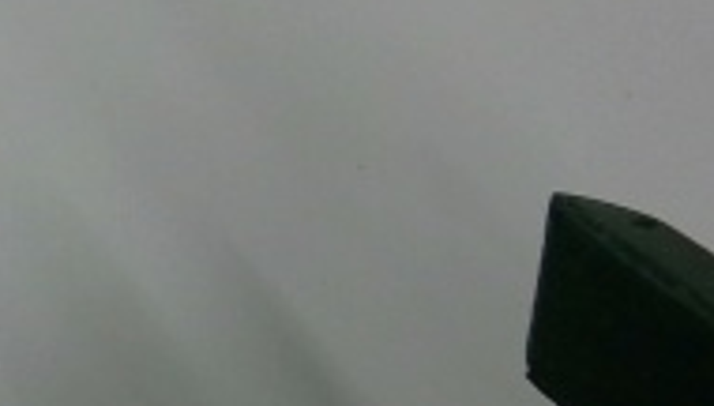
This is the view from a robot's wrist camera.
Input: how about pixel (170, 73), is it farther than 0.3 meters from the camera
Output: no
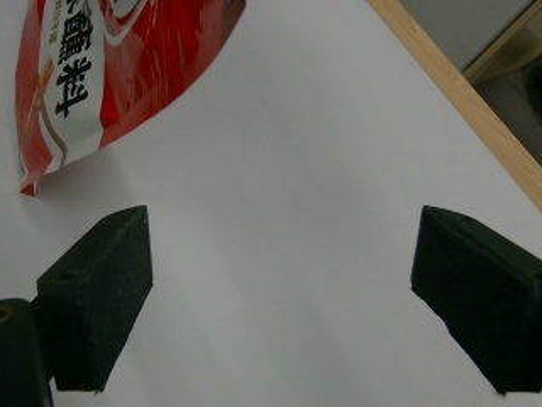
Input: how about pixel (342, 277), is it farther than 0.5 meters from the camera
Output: no
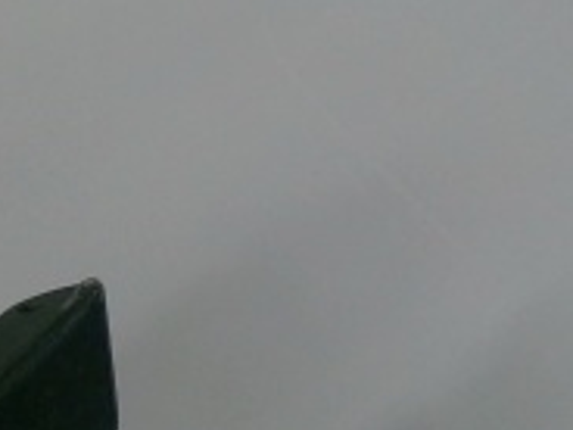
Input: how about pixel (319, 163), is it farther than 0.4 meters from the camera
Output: no
